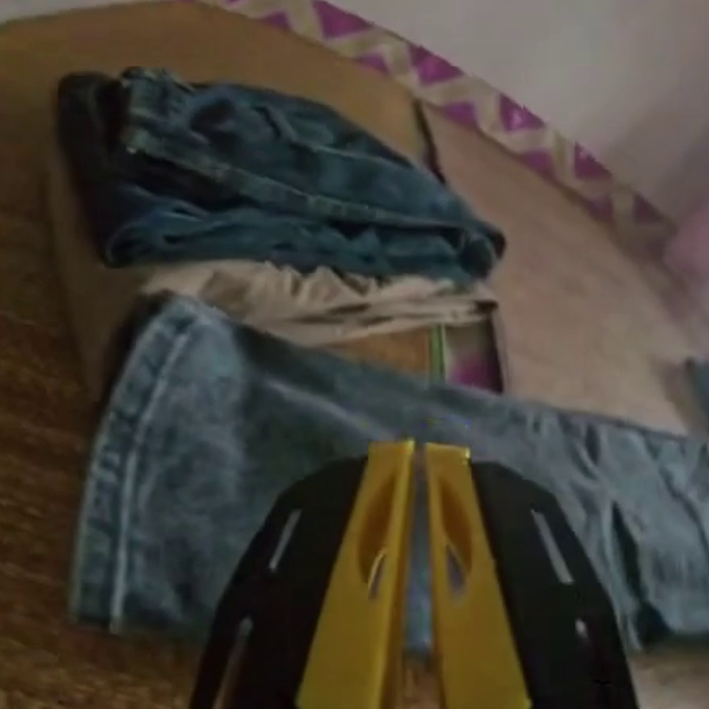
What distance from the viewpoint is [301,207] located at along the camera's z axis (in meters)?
0.36

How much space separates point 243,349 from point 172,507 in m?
0.11

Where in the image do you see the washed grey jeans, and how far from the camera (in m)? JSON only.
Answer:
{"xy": [659, 525], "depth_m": 0.427}

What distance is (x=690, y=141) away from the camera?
69.55 inches

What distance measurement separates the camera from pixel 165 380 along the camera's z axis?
0.808 ft

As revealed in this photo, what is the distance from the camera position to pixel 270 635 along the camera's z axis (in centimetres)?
6.7

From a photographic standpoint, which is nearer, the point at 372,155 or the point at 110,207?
the point at 110,207

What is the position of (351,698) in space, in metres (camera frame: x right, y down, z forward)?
(-0.002, 0.049, 0.055)

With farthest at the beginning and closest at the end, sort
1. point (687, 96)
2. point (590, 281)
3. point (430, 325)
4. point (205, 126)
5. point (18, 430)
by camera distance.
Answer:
point (687, 96) > point (590, 281) > point (430, 325) > point (205, 126) > point (18, 430)

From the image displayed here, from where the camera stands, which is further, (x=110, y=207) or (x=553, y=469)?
(x=553, y=469)

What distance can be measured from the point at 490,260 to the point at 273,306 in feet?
0.83

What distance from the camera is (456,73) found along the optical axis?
172.4 cm

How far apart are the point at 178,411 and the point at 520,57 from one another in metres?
2.05

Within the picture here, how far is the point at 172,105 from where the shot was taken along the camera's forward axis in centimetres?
34.9

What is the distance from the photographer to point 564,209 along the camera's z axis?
4.896 feet

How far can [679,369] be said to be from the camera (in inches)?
35.74

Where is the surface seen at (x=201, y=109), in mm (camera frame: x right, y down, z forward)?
(-139, -218, 373)

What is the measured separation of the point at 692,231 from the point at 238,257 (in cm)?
234.1
